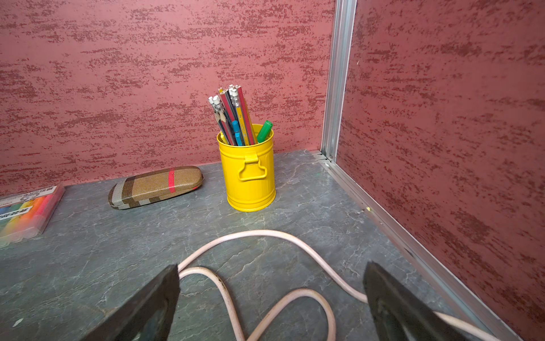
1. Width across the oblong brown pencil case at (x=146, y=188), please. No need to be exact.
About 56 mm
